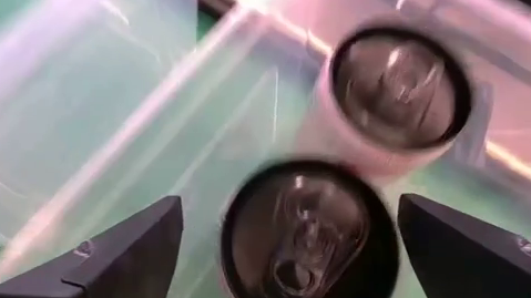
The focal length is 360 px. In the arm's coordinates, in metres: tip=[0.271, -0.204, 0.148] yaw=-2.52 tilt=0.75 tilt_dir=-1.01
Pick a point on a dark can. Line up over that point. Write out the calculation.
Dark can: at (309, 246)
Going straight down, the gripper lands at: (297, 221)
Gap right in the picture ≈ 0.004 m
Gap up in the picture ≈ -0.009 m
Picture right, in the arm's axes = (cos(yaw), sin(yaw)) = (cos(-2.52), sin(-2.52)) = (-0.813, -0.582)
Picture up, in the arm's axes = (-sin(yaw), cos(yaw)) = (0.582, -0.813)
Move = gap right × picture right + gap up × picture up = 0.004 × (-0.813, -0.582) + (-0.009) × (0.582, -0.813) = (-0.008, 0.005) m
Target = tip + move = (0.271, -0.204) + (-0.008, 0.005) = (0.263, -0.199) m
Distance to move = √((-0.008)² + 0.005²) = 0.009 m
Lined up already (within 0.02 m)? 0.009 < 0.02, so yes
